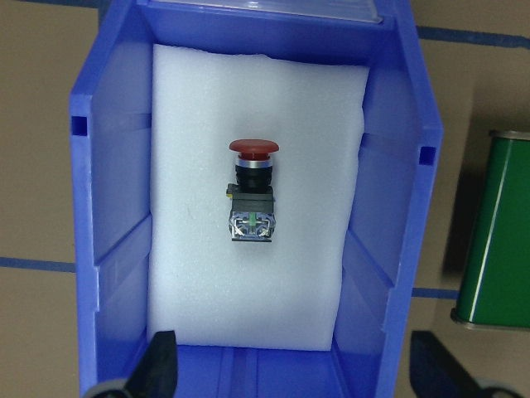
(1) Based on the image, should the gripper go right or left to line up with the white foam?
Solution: left
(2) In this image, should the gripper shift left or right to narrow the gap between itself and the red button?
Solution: left
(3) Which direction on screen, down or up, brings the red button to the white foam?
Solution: down
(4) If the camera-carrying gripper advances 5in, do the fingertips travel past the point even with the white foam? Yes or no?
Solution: no
